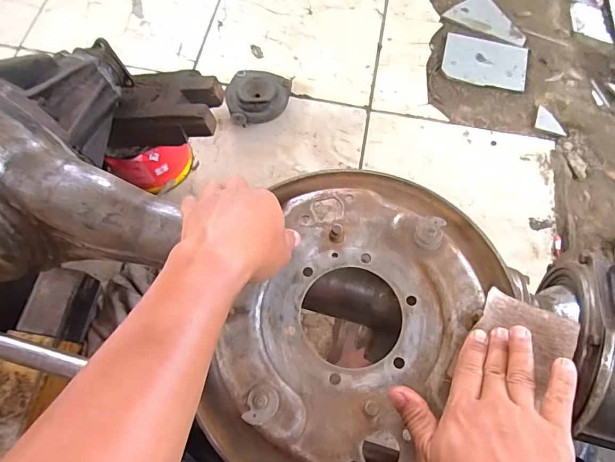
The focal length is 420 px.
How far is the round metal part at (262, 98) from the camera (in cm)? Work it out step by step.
Opposite edges: (224, 96), (289, 96)
True size ≈ 14.0 cm
Apparent size = 289 − 224 = 65 px
Depth = focal length × true size ÷ apparent size = 420 × 14.0 ÷ 65 = 90.5 cm
